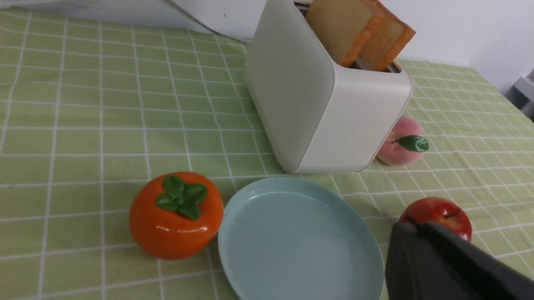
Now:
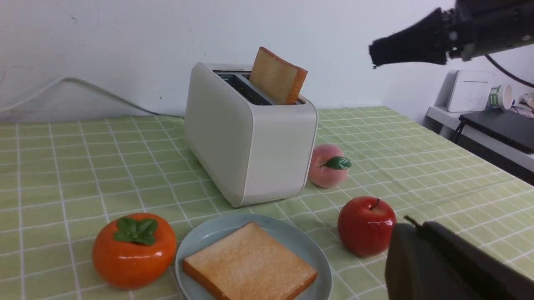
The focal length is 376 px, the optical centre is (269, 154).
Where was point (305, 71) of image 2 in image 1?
[413, 32]
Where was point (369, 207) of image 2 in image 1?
[443, 214]
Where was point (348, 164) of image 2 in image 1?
[425, 146]
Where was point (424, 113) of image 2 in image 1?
[512, 83]
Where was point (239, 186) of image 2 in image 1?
[298, 155]
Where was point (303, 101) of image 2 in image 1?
[399, 69]
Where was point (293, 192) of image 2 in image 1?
[355, 169]
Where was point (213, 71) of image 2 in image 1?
[295, 4]
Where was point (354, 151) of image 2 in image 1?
[429, 121]
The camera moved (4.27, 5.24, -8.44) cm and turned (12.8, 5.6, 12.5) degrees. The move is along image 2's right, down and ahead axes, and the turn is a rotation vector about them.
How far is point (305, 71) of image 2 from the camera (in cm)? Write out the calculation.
Same point in image 1: (413, 32)
Lens distortion: small
Without the rotation = (413, 32) rotated by (-12.8, -5.6, -12.5) degrees = (348, 100)
Shift in x = 348 - 305 = 43 px
Pixels from centre = 348 - 269 = 79 px
Depth = (focal length * move right - pixels from centre * move ahead) / shift = (376 * 4.27 - 79 * (-8.44)) / 43 = (1605.52 - (-666.76)) / 43 = 2272.28 / 43 = 52.8 cm
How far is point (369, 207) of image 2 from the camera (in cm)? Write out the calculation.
Same point in image 1: (443, 214)
Lens distortion: small
Without the rotation = (443, 214) rotated by (-12.8, -5.6, -12.5) degrees = (426, 263)
Shift in x = 426 - 369 = 57 px
Pixels from centre = 426 - 269 = 157 px
Depth = (focal length * move right - pixels from centre * move ahead) / shift = (376 * 4.27 - 157 * (-8.44)) / 57 = (1605.52 - (-1325.08)) / 57 = 2930.6 / 57 = 51.4 cm
